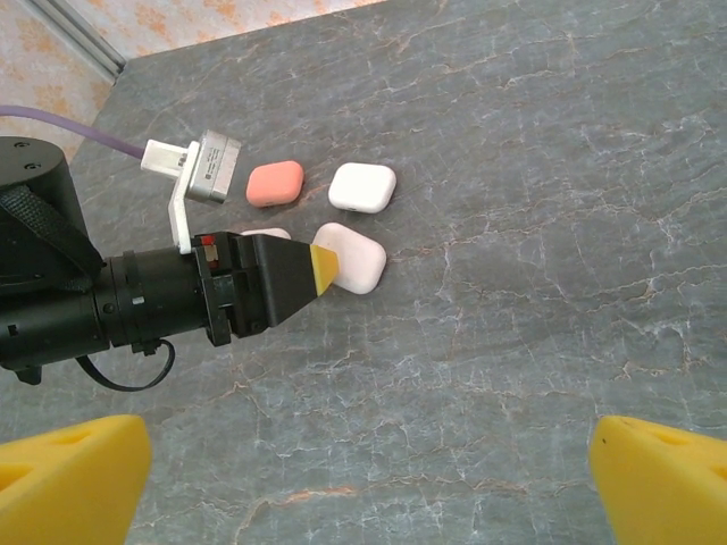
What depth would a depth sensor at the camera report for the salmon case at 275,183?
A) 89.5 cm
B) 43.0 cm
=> B
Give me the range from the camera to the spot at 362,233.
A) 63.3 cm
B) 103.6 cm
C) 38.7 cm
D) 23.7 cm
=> C
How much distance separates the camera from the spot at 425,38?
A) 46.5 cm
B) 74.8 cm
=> A
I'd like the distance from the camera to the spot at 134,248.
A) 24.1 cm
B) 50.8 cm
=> B
